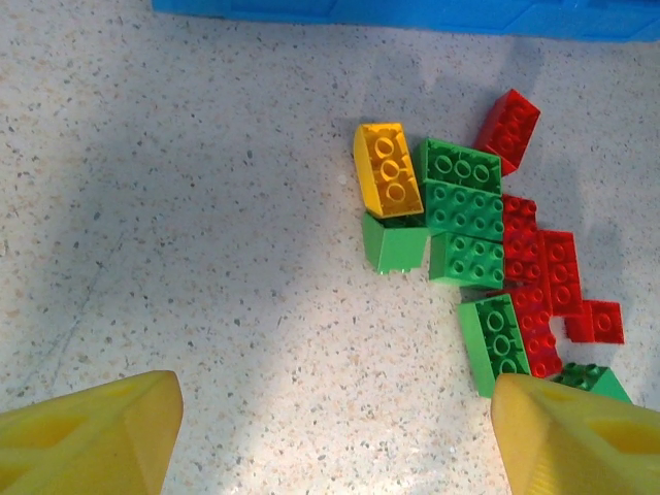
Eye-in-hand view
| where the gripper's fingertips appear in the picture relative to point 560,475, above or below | above |
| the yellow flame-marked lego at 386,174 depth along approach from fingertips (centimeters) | 19 |
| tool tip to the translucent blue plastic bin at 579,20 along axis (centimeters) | 31 |
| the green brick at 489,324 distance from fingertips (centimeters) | 20 |
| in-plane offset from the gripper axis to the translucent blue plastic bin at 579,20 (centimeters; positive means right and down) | (20, -9) |
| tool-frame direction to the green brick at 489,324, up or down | down |
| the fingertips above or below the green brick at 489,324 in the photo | below |
